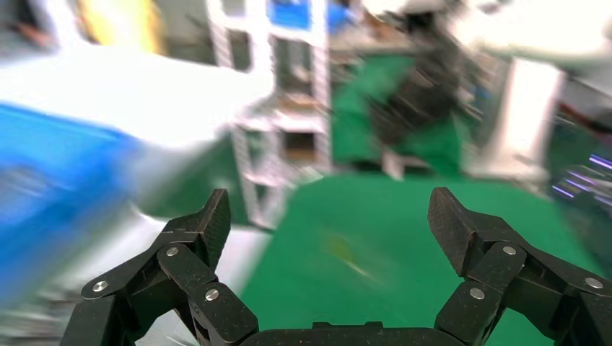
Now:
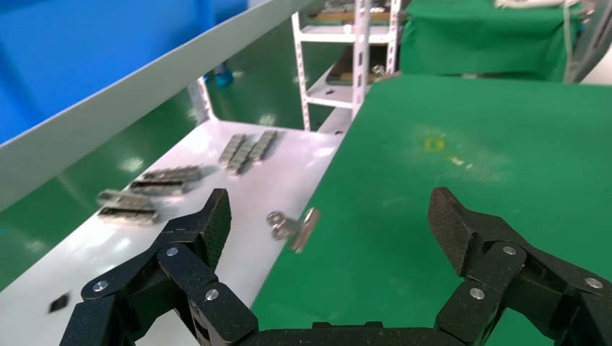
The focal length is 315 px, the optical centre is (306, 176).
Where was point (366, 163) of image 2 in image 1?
[286, 280]
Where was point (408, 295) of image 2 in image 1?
out of view
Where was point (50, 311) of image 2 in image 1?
out of view
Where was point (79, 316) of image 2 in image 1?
on the gripper
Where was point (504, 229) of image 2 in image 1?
on the gripper
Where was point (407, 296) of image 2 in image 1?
out of view
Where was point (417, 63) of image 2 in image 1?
[350, 150]
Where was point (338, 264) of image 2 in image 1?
out of view
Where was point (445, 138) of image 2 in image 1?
[357, 248]
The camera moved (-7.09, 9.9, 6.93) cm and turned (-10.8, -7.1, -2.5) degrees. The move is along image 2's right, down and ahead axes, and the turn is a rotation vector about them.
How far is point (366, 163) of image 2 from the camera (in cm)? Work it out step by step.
In image 1: (286, 280)
Lens distortion: small
Corrected for the turn = (286, 280) rotated by (10.8, 7.1, 2.5) degrees = (322, 217)
Shift in y = 217 - 163 = 54 px
Pixels from centre = 217 - 176 = 41 px
Depth = (focal length * move down - pixels from centre * move ahead) / shift = (315 * 9.9 - 41 * 6.93) / 54 = (3118.5 - 284.13) / 54 = 2834.37 / 54 = 52.5 cm
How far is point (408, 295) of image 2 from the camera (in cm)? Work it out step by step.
In image 1: out of view, so can't triangulate
Estimated depth ≈ 34.6 cm
